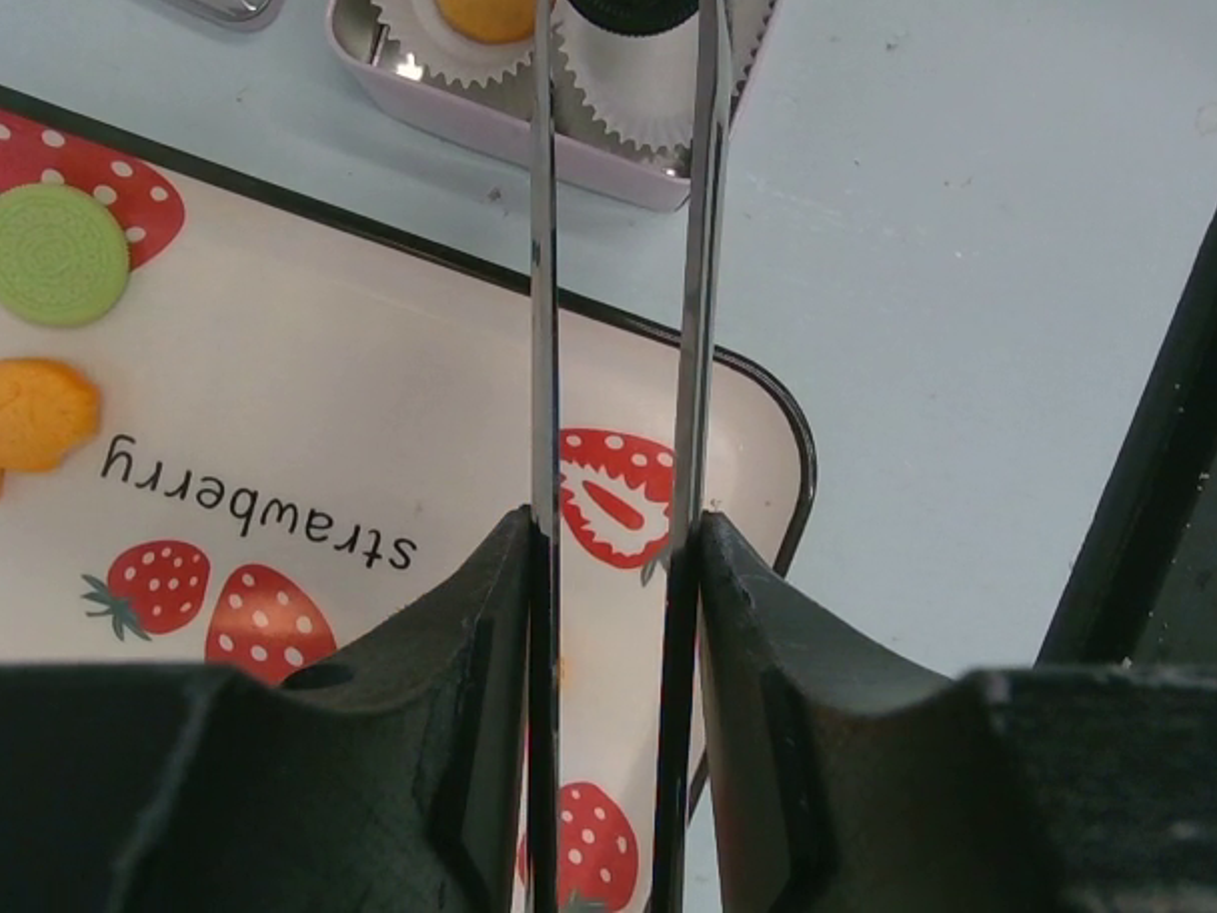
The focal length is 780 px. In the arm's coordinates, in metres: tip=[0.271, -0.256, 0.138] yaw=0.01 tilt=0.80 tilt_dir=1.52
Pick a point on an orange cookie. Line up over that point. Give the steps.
Orange cookie: at (41, 407)
Where the gripper would land: (599, 459)
Error right in the picture ≈ -0.174 m
Error up in the picture ≈ 0.021 m
Picture right, in the arm's axes = (cos(yaw), sin(yaw)) = (cos(0.01), sin(0.01)) = (1.000, 0.010)
Picture up, in the arm's axes = (-sin(yaw), cos(yaw)) = (-0.010, 1.000)
Move = error right × picture right + error up × picture up = -0.174 × (1.000, 0.010) + 0.021 × (-0.010, 1.000) = (-0.174, 0.019) m
Target = tip + move = (0.271, -0.256) + (-0.174, 0.019) = (0.097, -0.237) m
Length of the move = √((-0.174)² + 0.019²) = 0.175 m
Lined up to begin with (within 0.02 m)? 0.175 ≥ 0.02, so no
